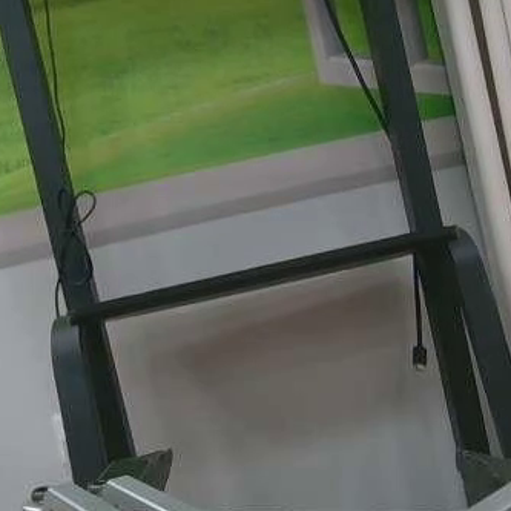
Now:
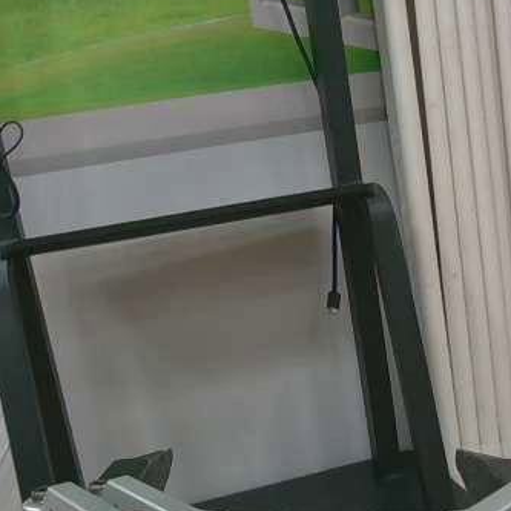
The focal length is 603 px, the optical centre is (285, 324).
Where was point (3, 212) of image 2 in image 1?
[78, 280]
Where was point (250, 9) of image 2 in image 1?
[317, 67]
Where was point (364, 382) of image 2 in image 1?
[459, 445]
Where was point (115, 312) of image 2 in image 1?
[192, 377]
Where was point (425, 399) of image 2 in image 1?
out of view
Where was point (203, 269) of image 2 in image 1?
[279, 329]
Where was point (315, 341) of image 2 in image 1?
[402, 401]
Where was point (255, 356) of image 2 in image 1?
[338, 419]
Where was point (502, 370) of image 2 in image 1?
out of view
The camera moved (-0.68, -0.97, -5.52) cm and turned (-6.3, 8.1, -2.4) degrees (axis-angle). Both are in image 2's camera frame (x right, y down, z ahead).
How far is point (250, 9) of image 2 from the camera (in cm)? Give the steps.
Same point in image 1: (317, 67)
Lens distortion: small
Corrected for the turn = (317, 67) rotated by (6.3, -8.1, 2.4) degrees = (244, -16)
Disparity in y = -16 - 9 = -25 px
Pixels from centre = -16 - 324 = -340 px
Depth = (focal length * move down - pixels from centre * move ahead) / disparity = (603 * (-0.97) - (-340) * (-5.52)) / (-25) = (-584.91 - 1876.8) / (-25) = -2461.71 / (-25) = 98.5 cm
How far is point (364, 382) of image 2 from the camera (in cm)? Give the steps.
Same point in image 1: (459, 445)
Lens distortion: small
Corrected for the turn = (459, 445) rotated by (6.3, -8.1, 2.4) degrees = (364, 380)
Disparity in y = 380 - 382 = -2 px, too small to triangulate
Depth by eye: about 103.9 cm
